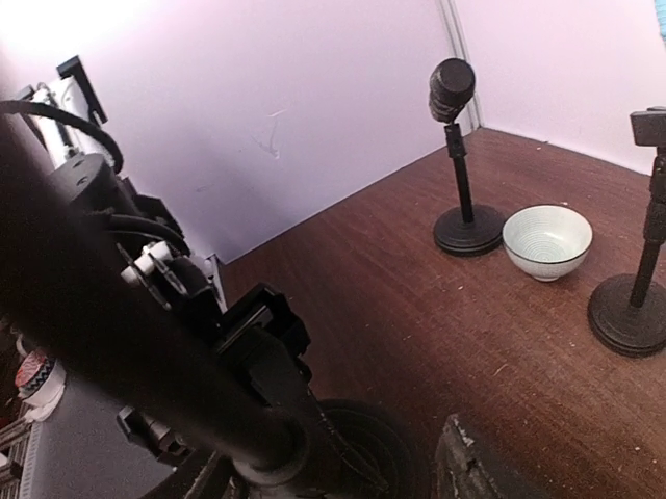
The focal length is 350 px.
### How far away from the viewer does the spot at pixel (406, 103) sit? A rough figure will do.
Approximately 0.76 m.

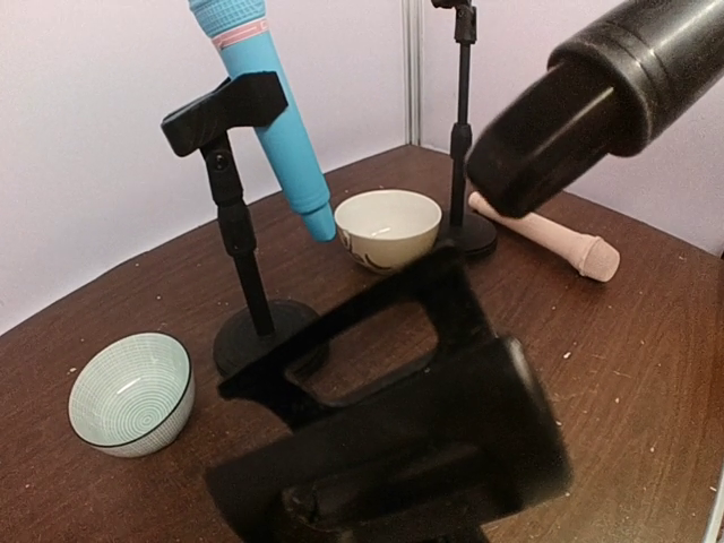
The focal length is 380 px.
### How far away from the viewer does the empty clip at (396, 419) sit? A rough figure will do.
Approximately 0.06 m.

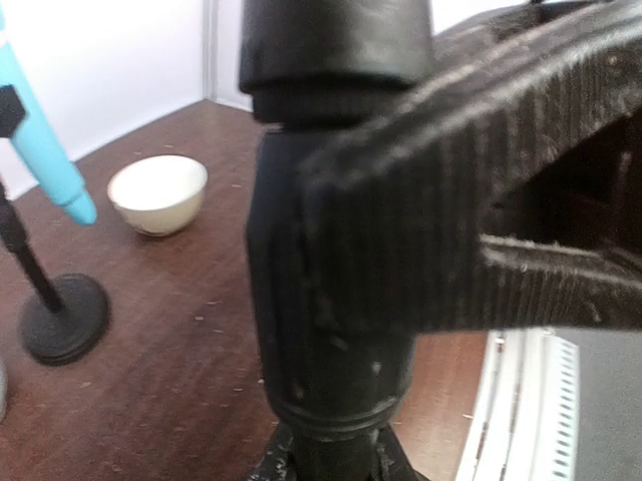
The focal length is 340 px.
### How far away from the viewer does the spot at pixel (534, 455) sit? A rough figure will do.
Approximately 0.24 m.

